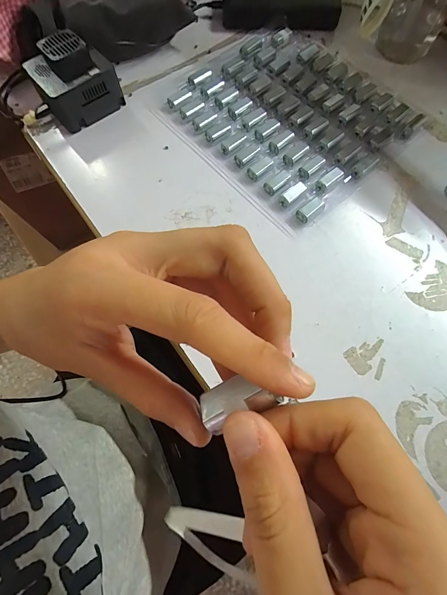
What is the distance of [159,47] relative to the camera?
1.272 ft

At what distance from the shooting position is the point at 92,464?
0.28 metres

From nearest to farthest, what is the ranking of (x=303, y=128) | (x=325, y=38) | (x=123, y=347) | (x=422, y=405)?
(x=123, y=347)
(x=422, y=405)
(x=303, y=128)
(x=325, y=38)

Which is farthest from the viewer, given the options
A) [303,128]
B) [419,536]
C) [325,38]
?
[325,38]

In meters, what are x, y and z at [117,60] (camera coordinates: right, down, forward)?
(-0.135, -0.302, 0.381)

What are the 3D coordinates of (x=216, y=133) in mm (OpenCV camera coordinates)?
(-8, -184, 337)

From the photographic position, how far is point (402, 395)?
25.0 centimetres

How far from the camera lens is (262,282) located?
10.0 centimetres

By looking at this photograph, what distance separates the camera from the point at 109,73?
32.2cm

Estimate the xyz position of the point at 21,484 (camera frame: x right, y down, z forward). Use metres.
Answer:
(-0.136, 0.127, 0.202)

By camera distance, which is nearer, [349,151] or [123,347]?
[123,347]

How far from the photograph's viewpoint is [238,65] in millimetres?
375

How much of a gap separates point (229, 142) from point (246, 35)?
189mm

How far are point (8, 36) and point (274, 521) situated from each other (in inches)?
20.90

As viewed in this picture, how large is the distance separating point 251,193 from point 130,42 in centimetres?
24.8

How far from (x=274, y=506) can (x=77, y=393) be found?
1.240ft

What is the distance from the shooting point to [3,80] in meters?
0.36

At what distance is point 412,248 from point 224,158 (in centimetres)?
21.9

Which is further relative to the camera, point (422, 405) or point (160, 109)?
point (160, 109)

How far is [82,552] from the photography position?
0.669 ft

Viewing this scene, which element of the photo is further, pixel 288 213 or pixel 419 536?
pixel 288 213

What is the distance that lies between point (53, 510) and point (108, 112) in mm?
395

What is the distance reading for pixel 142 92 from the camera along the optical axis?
37.3cm
